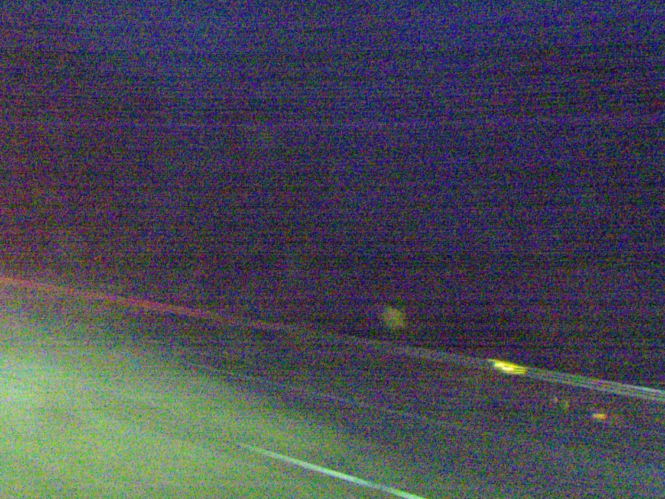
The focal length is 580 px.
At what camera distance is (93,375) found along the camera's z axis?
7991mm

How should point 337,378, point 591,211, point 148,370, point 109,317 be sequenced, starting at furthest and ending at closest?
point 591,211
point 109,317
point 337,378
point 148,370

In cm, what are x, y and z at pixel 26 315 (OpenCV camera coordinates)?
(-894, 183, 1592)

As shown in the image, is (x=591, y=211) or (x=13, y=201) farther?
(x=13, y=201)

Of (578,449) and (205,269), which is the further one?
(205,269)

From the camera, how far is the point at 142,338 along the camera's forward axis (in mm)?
14051

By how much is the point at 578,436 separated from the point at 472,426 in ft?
7.97

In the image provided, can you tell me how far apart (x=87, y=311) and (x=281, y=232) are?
10493 millimetres

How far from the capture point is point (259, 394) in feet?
28.5

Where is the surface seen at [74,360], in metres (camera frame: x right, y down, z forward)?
(-4.19, 1.74, 8.94)

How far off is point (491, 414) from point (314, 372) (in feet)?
11.9

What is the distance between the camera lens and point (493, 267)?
108 ft

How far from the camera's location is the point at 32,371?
7.51m

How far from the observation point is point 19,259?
4561 cm

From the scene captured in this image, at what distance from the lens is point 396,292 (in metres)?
27.8

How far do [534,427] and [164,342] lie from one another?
836 centimetres

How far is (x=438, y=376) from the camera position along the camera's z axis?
1863 centimetres

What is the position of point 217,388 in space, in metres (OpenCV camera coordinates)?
(-1.74, 2.02, 8.54)

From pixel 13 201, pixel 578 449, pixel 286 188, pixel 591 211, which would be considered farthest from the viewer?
pixel 13 201

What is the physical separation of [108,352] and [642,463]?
849 cm

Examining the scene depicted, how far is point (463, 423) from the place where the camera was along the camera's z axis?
890 centimetres

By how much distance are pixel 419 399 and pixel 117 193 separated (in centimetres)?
2804

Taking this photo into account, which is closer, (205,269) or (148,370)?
(148,370)
